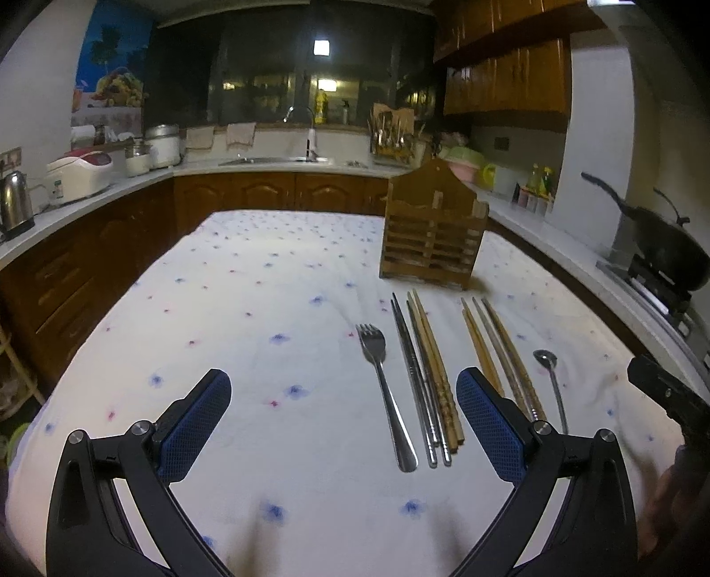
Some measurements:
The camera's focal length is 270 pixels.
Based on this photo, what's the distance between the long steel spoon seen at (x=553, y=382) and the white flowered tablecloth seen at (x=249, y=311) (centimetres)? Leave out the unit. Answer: 35.8
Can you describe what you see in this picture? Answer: Your open gripper is over a table with a white flowered cloth, where a fork, chopsticks, a spoon and a wooden rack sit in a kitchen with brown cabinets, a sink and a stove with a dark wok.
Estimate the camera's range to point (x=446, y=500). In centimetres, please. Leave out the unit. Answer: 13.5
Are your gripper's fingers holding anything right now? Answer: No, they are empty.
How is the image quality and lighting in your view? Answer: The room is indoor-lit with dim edges, and the picture is a bit soft with wide-angle distortion.
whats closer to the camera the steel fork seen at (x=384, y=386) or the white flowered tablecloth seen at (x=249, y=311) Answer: steel fork
